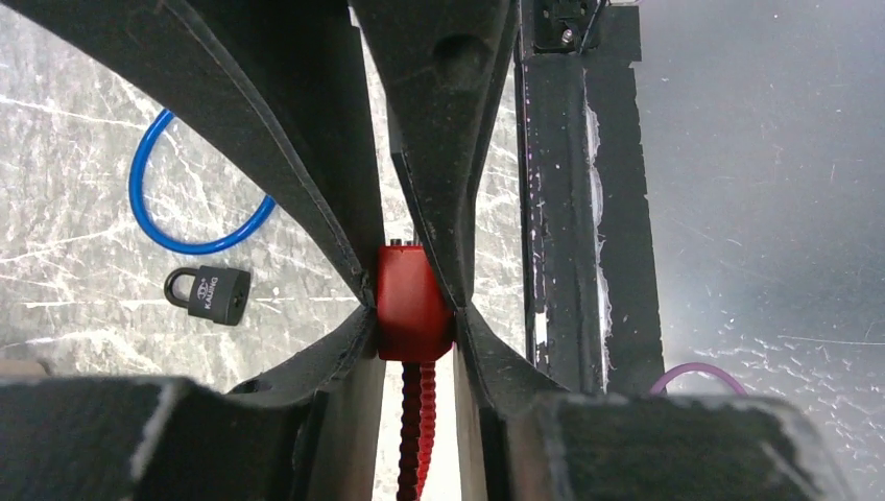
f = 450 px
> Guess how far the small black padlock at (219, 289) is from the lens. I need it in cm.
From the viewpoint of this photo, the small black padlock at (219, 289) is 44.7 cm away.
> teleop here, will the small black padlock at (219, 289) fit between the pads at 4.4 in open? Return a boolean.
true
